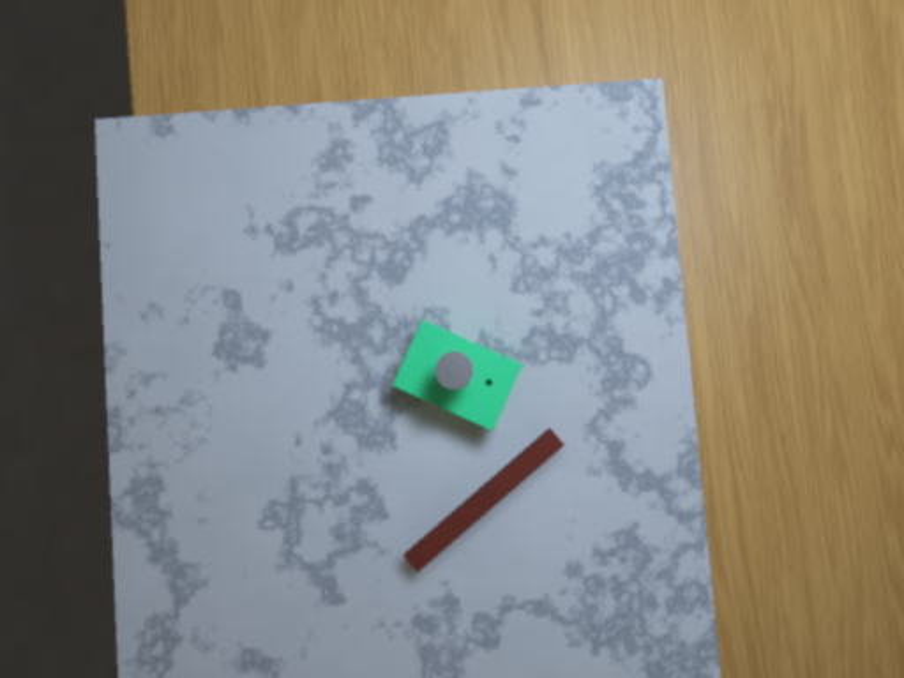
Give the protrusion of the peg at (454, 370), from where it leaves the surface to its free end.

~2.5 centimetres

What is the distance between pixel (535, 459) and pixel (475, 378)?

~6.5 centimetres

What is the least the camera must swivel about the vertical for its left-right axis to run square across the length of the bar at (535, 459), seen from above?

~49 deg

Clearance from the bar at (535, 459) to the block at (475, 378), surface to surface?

~2.3 centimetres

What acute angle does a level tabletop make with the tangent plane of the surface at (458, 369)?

~0 deg

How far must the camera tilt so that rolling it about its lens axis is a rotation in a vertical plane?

~85 deg

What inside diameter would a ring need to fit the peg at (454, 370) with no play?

~2.3 centimetres

